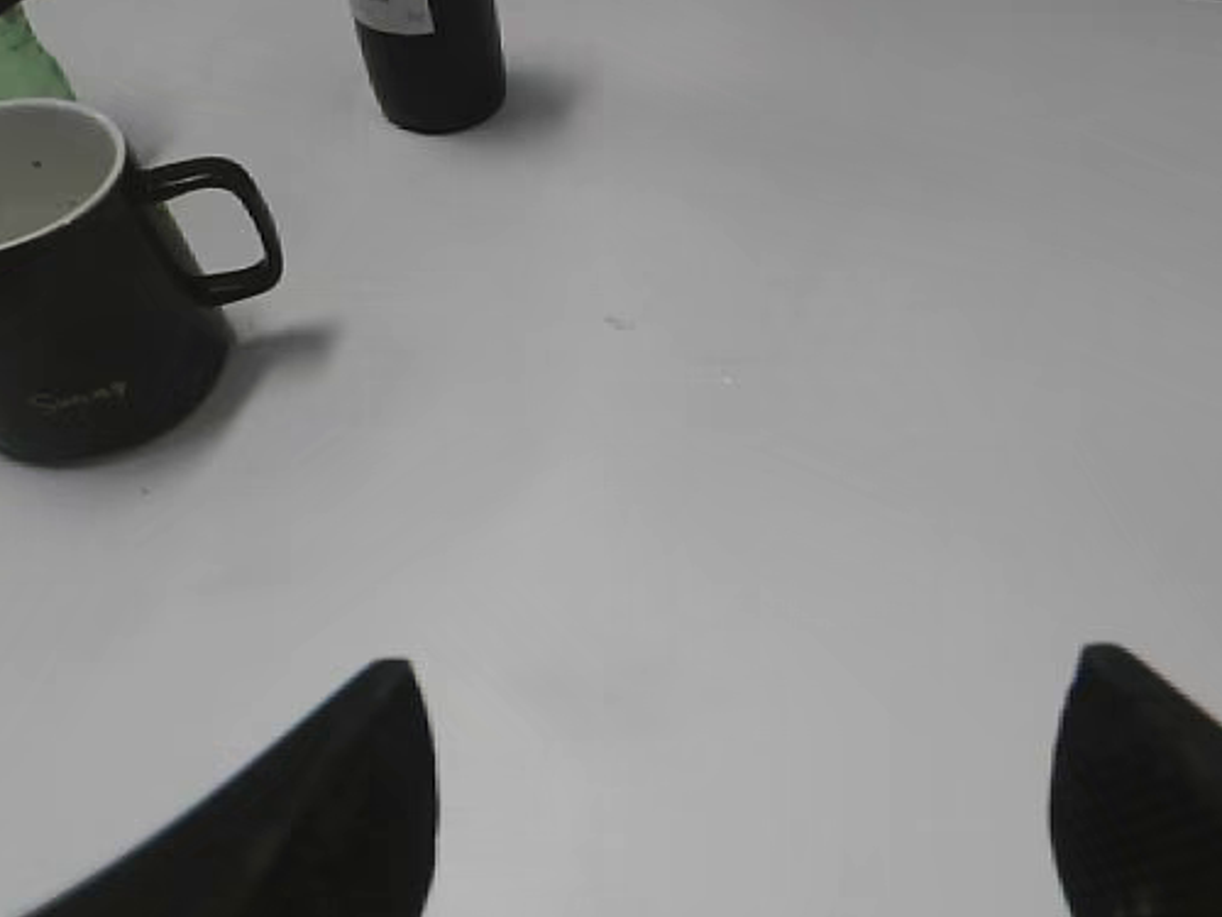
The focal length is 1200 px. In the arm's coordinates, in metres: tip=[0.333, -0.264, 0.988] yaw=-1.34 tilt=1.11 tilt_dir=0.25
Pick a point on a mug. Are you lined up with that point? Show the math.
Mug: pixel (76, 326)
Spot straight below the gripper: below the image
Offset right in the image ≈ -0.205 m
Offset up in the image ≈ 0.220 m
Image right, in the arm's axes = (cos(yaw), sin(yaw)) = (cos(-1.34), sin(-1.34)) = (0.229, -0.973)
Image up, in the arm's axes = (-sin(yaw), cos(yaw)) = (0.973, 0.229)
Move = offset right × image right + offset up × image up = -0.205 × (0.229, -0.973) + 0.220 × (0.973, 0.229) = (0.167, 0.250) m
Target = tip + move = (0.333, -0.264) + (0.167, 0.250) = (0.500, -0.014) m
Length of the move = √(0.167² + 0.250²) = 0.301 m
Lined up (within 0.02 m)? 0.301 ≥ 0.02, so no
